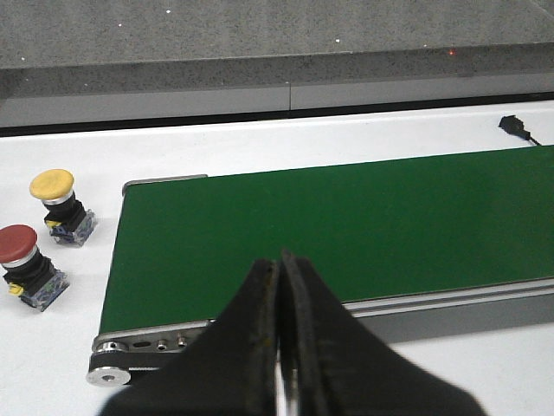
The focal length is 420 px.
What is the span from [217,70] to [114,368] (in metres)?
0.37

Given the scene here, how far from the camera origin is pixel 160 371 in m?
0.07

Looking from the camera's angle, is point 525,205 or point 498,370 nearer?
point 498,370

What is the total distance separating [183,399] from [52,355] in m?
0.36

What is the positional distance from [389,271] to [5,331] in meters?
0.33

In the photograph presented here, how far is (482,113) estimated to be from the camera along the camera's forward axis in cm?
60.1

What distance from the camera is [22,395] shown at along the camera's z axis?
0.33 meters

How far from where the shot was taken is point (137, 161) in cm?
53.2

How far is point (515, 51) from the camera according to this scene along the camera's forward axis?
55.6 centimetres

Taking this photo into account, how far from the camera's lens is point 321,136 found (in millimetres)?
567

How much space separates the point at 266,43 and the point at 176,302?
1.195ft

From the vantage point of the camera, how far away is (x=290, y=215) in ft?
1.22

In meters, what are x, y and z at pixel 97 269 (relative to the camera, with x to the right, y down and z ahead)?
(-0.175, 0.079, 0.415)

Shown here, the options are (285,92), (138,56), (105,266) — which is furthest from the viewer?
(285,92)

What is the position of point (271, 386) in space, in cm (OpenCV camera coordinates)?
(-0.1, 3.2, 6.9)

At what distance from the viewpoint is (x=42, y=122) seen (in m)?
0.57

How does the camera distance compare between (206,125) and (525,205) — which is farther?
(206,125)

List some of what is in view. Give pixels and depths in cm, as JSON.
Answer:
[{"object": "white bench", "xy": [52, 364], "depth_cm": 34.9}, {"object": "belt", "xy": [346, 234], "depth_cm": 35.6}]
